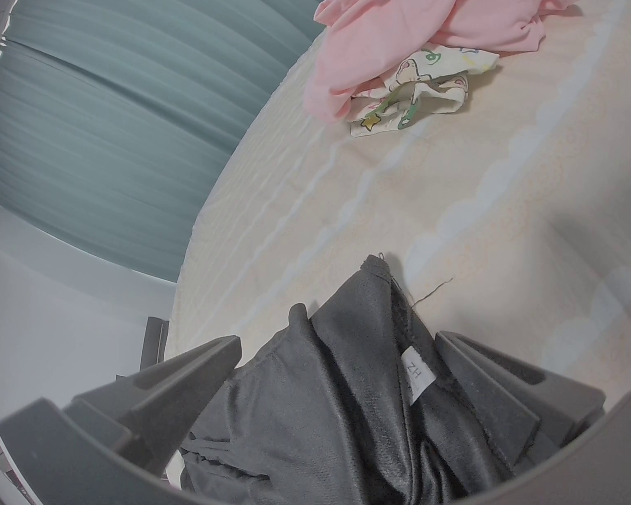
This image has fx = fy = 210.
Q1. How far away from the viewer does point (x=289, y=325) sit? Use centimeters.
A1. Somewhere near 16 cm.

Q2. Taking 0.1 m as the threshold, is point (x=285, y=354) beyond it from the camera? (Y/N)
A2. Y

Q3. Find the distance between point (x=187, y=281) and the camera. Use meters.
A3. It's 0.78 m away.

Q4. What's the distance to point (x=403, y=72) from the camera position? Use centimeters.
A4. I'd estimate 11 cm.

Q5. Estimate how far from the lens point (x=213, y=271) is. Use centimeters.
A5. Roughly 47 cm from the viewpoint.

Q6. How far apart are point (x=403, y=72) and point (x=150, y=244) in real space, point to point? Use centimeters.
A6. It comes to 238 cm.

